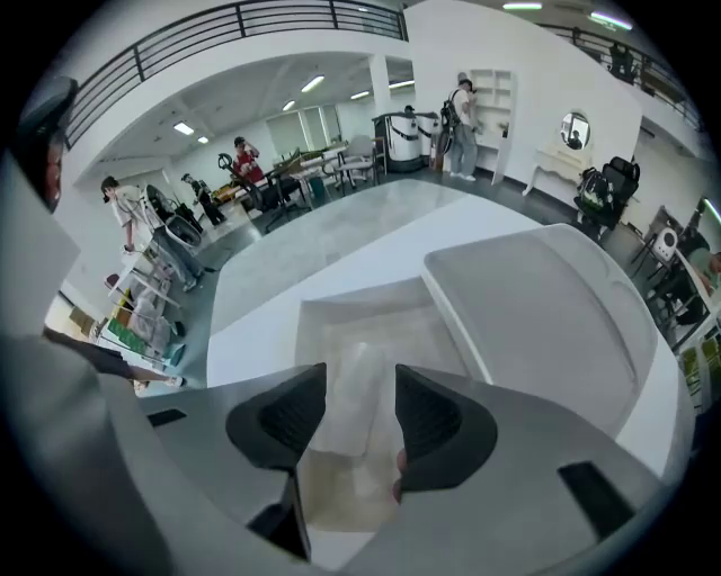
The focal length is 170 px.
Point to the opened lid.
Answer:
(541, 316)

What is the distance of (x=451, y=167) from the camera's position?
87.01 inches

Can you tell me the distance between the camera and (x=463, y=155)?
1968 millimetres

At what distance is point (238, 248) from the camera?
69.41 inches

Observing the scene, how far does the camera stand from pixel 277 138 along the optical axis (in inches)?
185.21

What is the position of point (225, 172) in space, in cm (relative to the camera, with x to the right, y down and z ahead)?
(-490.3, -405.4, 450.2)

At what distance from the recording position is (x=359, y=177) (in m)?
2.481

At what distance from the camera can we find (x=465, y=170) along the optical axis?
2077 mm

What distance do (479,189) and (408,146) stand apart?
128.9cm

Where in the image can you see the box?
(339, 309)

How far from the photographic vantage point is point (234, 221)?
248.9 cm

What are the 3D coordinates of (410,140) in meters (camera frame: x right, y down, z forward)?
(0.780, -2.281, 2.144)

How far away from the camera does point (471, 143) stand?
1.709 m

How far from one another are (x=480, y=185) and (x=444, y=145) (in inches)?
30.74

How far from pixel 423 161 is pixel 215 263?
3.560 metres
